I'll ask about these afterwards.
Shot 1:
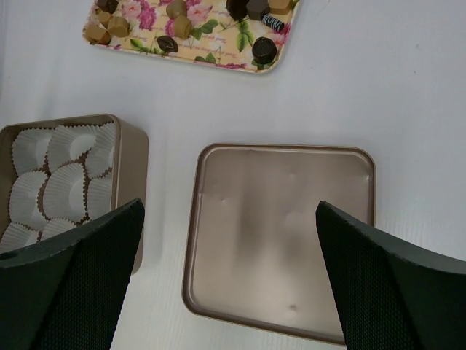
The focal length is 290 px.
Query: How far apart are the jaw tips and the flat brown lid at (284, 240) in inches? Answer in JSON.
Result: {"result_in": 6.3}
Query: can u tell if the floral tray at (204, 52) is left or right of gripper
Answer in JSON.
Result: {"result": "left"}
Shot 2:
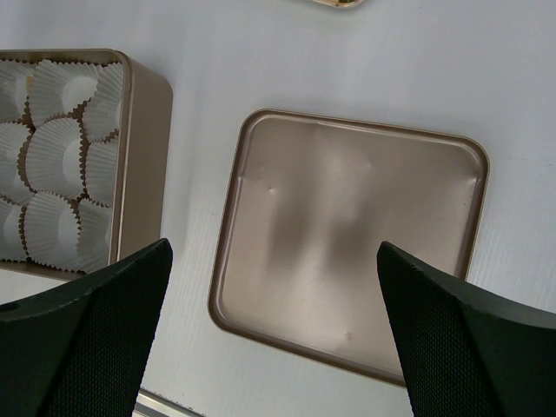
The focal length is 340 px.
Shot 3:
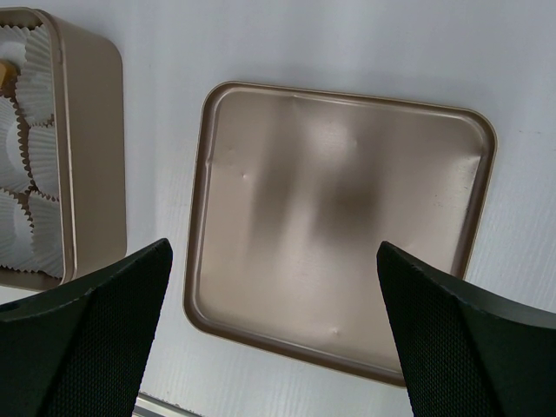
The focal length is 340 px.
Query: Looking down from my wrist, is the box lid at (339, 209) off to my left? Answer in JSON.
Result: {"result": false}
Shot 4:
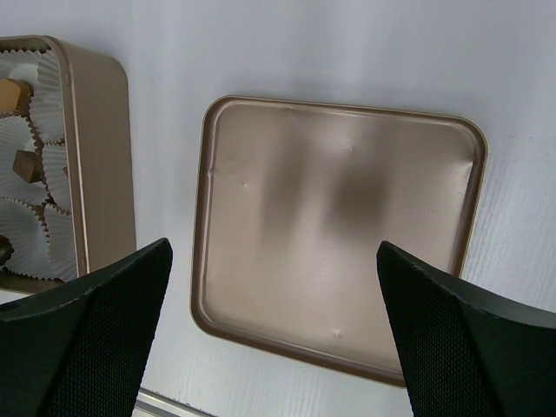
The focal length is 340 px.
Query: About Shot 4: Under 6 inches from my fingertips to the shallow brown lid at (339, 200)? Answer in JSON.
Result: {"result": true}
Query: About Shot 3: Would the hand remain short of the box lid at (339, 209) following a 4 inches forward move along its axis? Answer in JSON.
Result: {"result": false}
